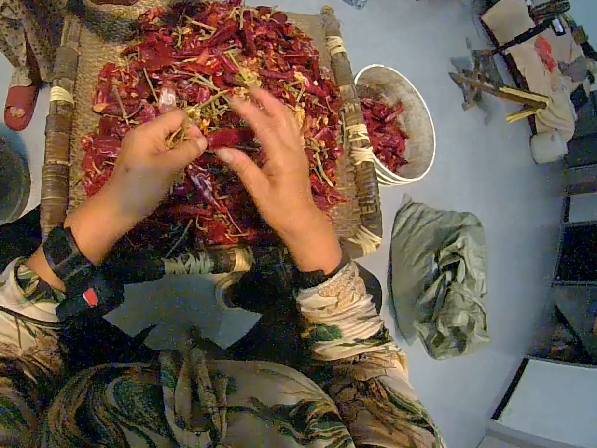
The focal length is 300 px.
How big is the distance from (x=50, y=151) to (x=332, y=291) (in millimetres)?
410

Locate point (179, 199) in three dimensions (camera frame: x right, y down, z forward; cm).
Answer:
(-17.3, -3.5, 41.0)

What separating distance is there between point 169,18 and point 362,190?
20.17 inches

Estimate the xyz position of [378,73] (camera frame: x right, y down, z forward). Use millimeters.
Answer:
(225, -390, 698)

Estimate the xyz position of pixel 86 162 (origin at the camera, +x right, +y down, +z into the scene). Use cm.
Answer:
(-30.3, -8.7, 34.3)

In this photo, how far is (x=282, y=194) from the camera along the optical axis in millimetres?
299

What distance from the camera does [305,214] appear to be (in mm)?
315

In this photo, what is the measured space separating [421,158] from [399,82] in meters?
0.215

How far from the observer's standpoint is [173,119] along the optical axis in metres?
0.248

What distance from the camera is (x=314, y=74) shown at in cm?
50.3

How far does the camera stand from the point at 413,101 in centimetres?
72.6

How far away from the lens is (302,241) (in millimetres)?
320

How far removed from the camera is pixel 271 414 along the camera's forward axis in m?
0.221

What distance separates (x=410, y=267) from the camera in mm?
957

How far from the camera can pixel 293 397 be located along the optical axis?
0.244 meters
